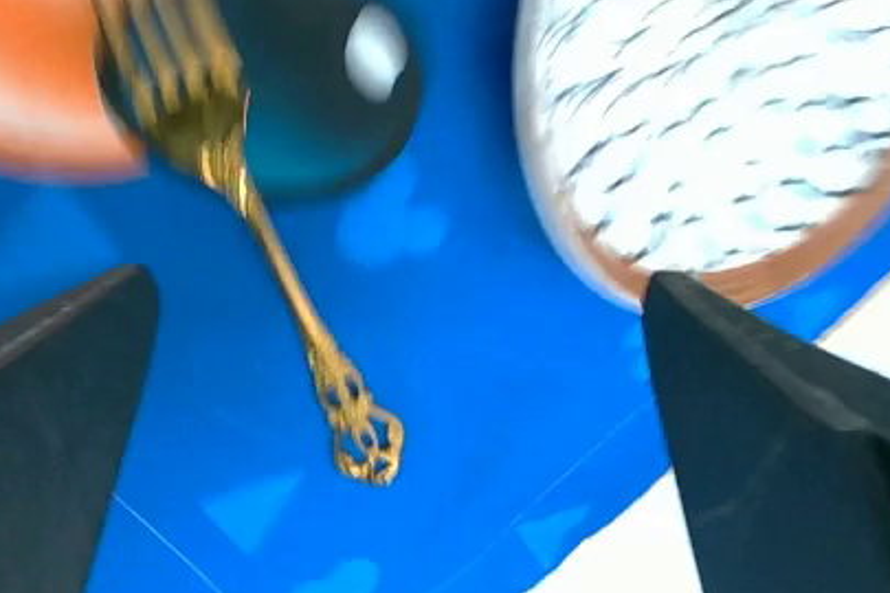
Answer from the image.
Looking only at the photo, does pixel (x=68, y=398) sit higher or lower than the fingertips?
Pixel (x=68, y=398) is lower in the photo.
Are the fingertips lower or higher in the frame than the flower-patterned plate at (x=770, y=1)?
The fingertips are lower in the frame.
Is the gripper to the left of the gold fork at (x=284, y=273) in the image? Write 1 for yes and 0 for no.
0
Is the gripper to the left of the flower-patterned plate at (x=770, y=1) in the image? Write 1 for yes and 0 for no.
1
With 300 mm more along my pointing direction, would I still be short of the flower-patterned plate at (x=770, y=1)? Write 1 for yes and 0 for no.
0
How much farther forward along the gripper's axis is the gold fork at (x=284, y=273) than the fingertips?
Looks like 0.060 m.
